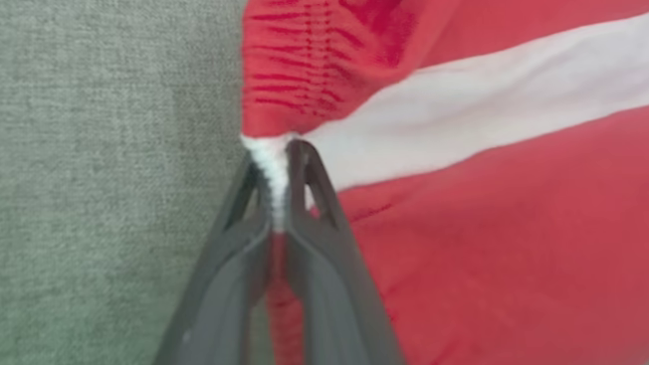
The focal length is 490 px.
How far off is point column 570, row 220 from whoever took this picture? A rough figure will do.
Roughly 15 centimeters
Give me the depth of point column 158, row 282. A rough figure will do.
Roughly 11 centimeters
From point column 631, row 164, how far is point column 588, row 268? A rough figure will do.
Roughly 4 centimeters
is point column 542, row 190 closer than 7.5 centimeters to the camera
Write 1 for yes and 0 for no.
0
From where this photo was taken, how far away is point column 631, row 164? A rough figure will do.
Roughly 17 centimeters
Does the gap between the lens and point column 588, row 268 exceed 30 centimeters? Write 1 for yes and 0 for no.
0
